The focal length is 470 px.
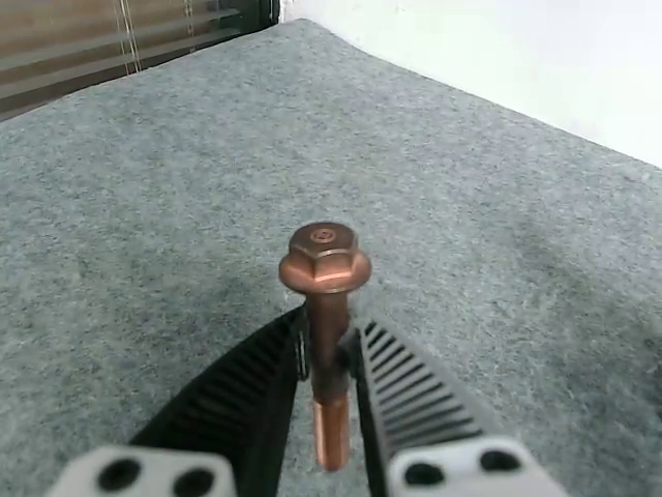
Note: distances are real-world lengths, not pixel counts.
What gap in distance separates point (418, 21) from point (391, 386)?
455mm

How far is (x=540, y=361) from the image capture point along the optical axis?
0.830 feet

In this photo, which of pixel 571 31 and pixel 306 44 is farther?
pixel 306 44

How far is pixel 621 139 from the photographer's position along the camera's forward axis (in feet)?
1.351

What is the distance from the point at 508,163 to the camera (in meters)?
0.386

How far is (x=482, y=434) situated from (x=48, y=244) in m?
0.291

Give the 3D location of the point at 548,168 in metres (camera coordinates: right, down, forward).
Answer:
(0.179, -0.067, 0.385)

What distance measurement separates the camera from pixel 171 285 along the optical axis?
275mm

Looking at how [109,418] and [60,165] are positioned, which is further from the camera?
[60,165]

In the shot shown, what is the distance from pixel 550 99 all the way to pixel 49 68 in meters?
0.461

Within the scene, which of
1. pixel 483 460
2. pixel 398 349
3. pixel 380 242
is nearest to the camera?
pixel 483 460

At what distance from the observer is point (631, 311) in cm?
28.4

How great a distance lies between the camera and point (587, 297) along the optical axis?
0.947 feet

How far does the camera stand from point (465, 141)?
1.328 feet

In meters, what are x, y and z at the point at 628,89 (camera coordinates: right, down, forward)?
(0.247, -0.133, 0.389)

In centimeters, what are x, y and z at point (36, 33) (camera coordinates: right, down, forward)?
(-25.9, -19.0, 41.0)

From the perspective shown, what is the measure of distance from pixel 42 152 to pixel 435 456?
0.377 metres

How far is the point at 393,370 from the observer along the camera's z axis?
0.104 metres

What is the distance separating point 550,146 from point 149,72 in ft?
1.234

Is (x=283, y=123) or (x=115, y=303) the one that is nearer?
(x=115, y=303)

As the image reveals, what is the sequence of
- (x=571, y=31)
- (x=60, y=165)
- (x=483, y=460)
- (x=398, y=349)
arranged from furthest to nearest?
1. (x=571, y=31)
2. (x=60, y=165)
3. (x=398, y=349)
4. (x=483, y=460)

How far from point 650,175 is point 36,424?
0.460 m

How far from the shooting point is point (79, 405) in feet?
0.729
